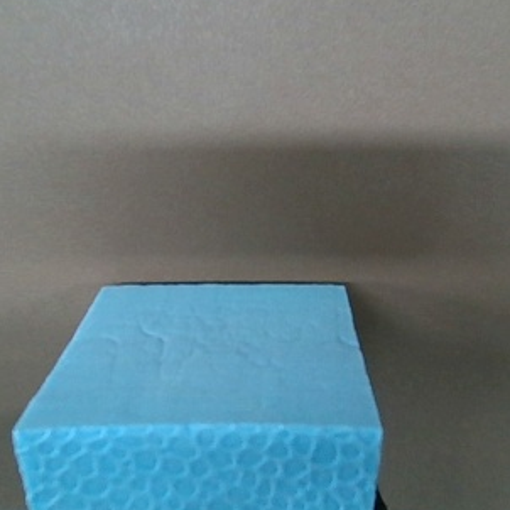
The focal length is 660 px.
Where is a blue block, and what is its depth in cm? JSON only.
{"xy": [198, 439], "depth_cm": 10.3}
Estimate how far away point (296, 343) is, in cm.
13.0
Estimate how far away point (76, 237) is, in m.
0.16
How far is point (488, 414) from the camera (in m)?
0.17
